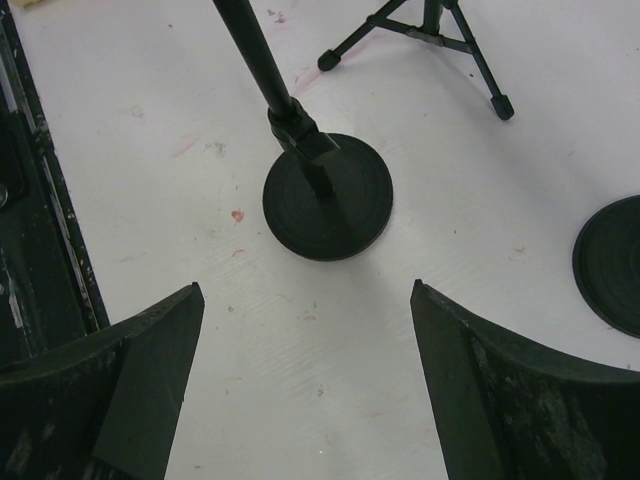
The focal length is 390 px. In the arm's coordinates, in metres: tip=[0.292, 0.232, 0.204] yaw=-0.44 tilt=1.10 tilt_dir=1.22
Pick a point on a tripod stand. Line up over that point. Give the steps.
Tripod stand: pixel (427, 32)
Where the gripper would land: (356, 313)
Gap right in the image: about 0.073 m
Gap up in the image: about 0.241 m
Image right, in the arm's axes = (cos(yaw), sin(yaw)) = (cos(-0.44), sin(-0.44)) = (0.905, -0.426)
Image up, in the arm's axes = (-sin(yaw), cos(yaw)) = (0.426, 0.905)
Move = gap right * image right + gap up * image up = 0.073 * (0.905, -0.426) + 0.241 * (0.426, 0.905) = (0.169, 0.187) m
Goal = tip + move = (0.292, 0.232) + (0.169, 0.187) = (0.461, 0.419) m
Length of the move = sqrt(0.169^2 + 0.187^2) = 0.252 m
Lined up already (within 0.02 m)? 0.252 >= 0.02, so no
